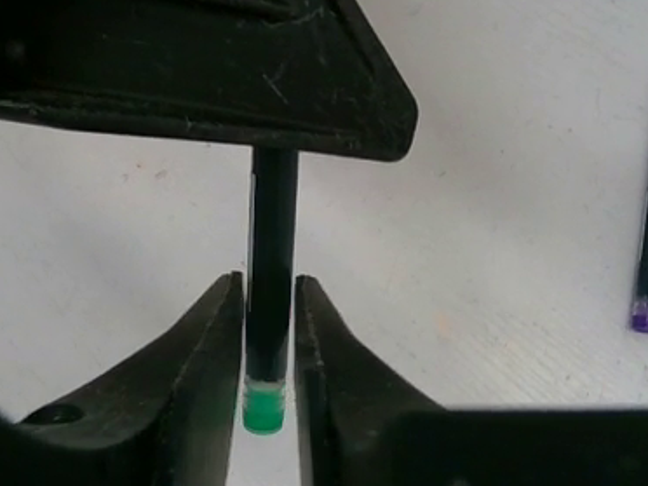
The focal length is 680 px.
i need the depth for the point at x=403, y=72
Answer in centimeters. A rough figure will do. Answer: 33
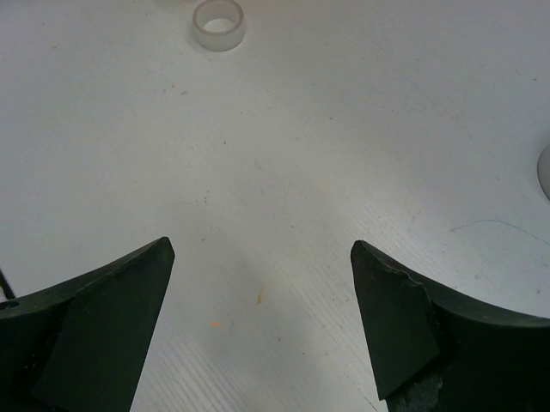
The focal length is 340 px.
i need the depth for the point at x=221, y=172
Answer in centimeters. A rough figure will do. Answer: 29
